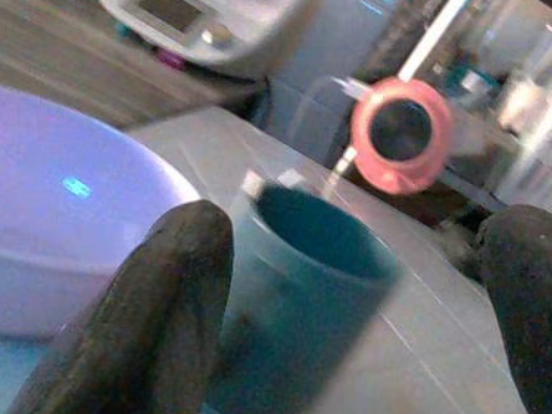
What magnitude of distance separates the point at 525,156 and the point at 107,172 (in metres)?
0.709

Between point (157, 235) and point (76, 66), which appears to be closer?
point (157, 235)

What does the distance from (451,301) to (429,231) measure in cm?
20.6

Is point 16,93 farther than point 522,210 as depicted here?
Yes

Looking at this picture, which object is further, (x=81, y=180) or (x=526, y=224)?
(x=81, y=180)

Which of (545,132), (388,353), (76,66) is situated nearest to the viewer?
(388,353)

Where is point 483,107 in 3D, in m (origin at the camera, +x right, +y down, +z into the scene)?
(0.353, -0.171, 0.830)

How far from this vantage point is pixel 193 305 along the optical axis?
0.074 meters

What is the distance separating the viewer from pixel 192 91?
2.266 ft

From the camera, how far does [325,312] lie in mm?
196

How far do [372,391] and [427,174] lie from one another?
0.439m

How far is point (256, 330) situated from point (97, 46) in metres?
0.575

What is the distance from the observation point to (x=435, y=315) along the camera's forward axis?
438 mm

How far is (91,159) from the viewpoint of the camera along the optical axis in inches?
10.47

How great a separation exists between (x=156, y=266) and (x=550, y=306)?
56mm

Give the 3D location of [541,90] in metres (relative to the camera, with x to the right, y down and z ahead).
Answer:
(0.441, -0.195, 0.798)

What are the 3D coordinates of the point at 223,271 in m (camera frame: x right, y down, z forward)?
(-0.009, 0.011, 0.090)

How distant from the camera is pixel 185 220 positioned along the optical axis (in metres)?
0.087

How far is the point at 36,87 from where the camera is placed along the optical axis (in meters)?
0.452

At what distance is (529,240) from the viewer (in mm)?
78

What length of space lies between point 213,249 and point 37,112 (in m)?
0.209

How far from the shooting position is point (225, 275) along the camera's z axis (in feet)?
0.307

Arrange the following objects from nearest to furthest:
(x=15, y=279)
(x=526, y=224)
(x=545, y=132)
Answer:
1. (x=526, y=224)
2. (x=15, y=279)
3. (x=545, y=132)
